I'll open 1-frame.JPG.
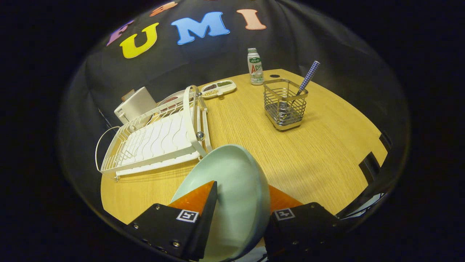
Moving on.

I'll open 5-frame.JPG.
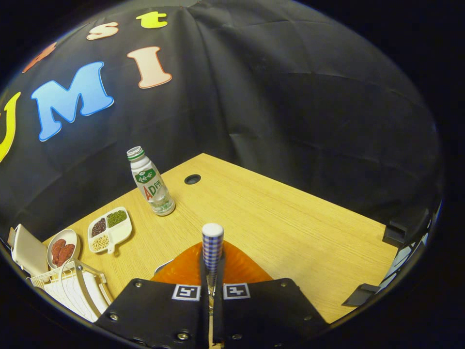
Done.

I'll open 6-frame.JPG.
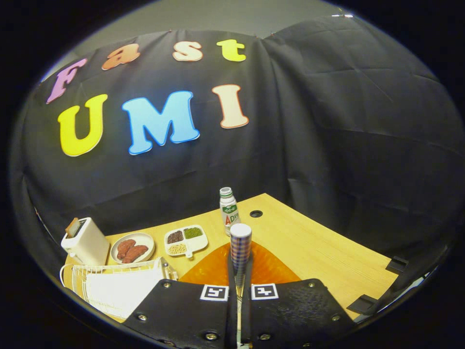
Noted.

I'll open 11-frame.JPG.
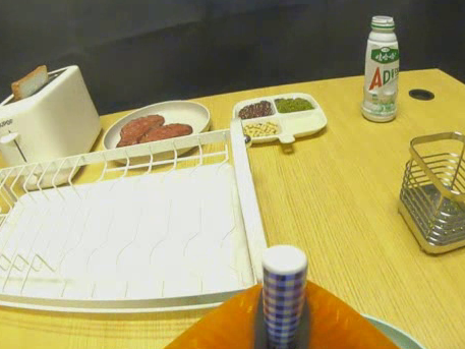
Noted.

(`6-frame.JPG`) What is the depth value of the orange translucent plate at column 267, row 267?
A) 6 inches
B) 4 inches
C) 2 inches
B

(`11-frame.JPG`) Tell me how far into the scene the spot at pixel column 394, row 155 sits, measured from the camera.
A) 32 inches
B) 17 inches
B

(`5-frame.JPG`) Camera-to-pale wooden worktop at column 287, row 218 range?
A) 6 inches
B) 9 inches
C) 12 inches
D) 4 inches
C

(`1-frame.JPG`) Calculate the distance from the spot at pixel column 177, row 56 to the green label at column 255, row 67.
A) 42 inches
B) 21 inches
B

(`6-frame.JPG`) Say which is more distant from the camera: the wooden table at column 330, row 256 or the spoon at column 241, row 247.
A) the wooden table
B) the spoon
A

